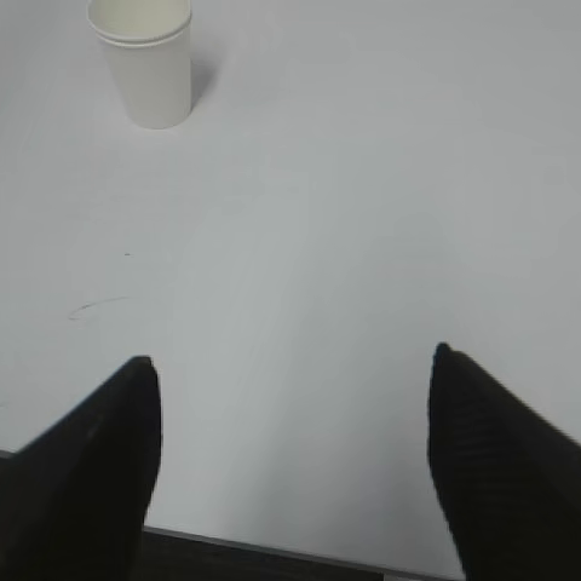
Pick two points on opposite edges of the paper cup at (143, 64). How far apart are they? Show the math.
Physical span ≈ 5.8 cm
Opposite edges: (108, 64), (189, 64)
Apparent span = 189 - 108 = 81 px
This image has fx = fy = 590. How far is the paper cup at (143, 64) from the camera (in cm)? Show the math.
Depth = focal length * physical span / apparent span = 590 * 5.8 / 81 = 42.2 cm
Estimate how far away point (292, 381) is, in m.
0.363
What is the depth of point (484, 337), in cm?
38.6
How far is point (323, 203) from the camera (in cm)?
44.3
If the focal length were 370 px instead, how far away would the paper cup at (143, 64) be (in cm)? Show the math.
Depth = focal length * physical span / apparent span = 370 * 5.8 / 81 = 26.5 cm
